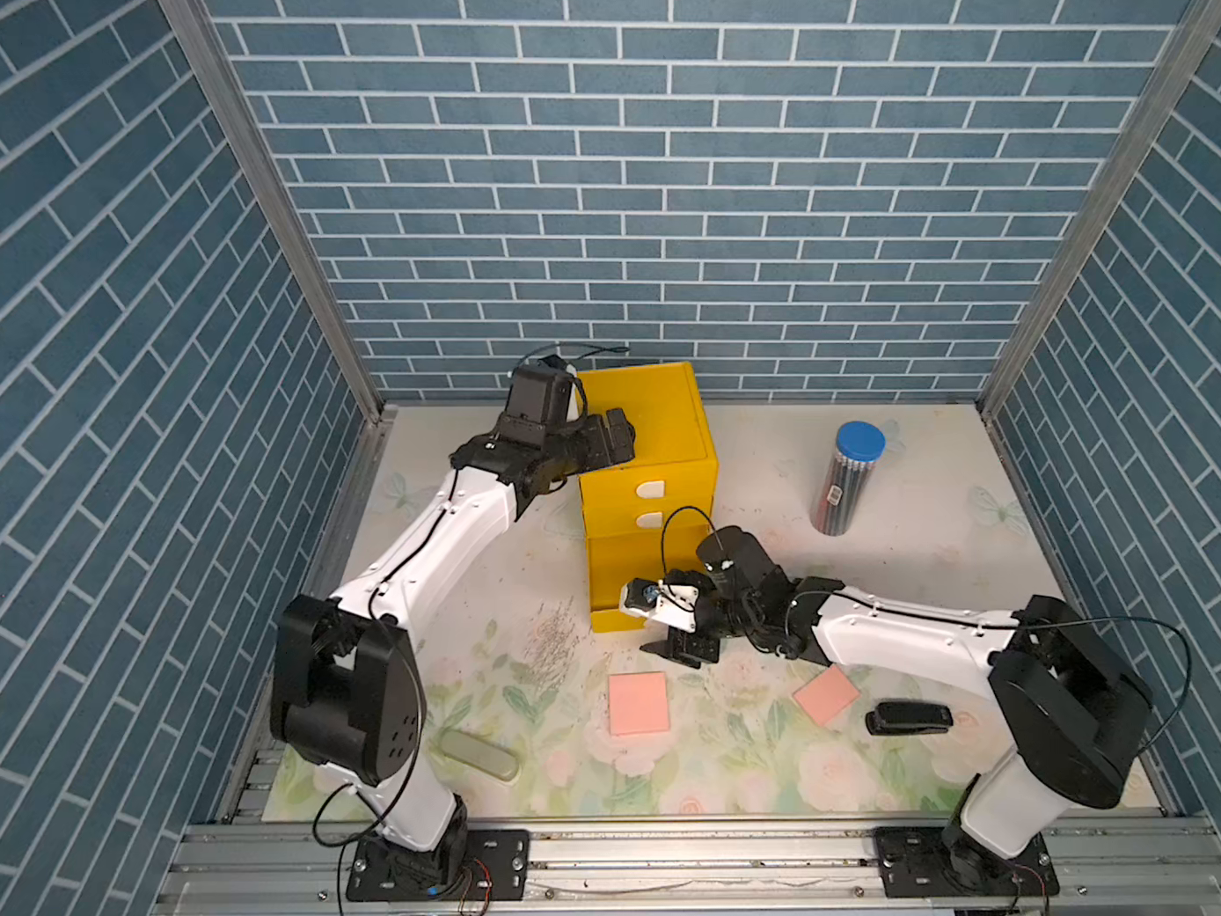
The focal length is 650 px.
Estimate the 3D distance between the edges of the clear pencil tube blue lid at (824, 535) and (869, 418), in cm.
20.9
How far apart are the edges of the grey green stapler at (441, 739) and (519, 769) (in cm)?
11.0
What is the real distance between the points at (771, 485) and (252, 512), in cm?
79.6
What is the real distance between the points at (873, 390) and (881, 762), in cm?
68.7
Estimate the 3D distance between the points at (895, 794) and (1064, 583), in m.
0.493
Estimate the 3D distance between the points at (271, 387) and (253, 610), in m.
0.322
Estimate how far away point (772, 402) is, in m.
1.287
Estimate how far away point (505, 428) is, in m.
0.669
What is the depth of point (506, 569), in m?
1.016
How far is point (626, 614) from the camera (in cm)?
75.0
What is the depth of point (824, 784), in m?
0.823
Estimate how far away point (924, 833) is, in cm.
77.2
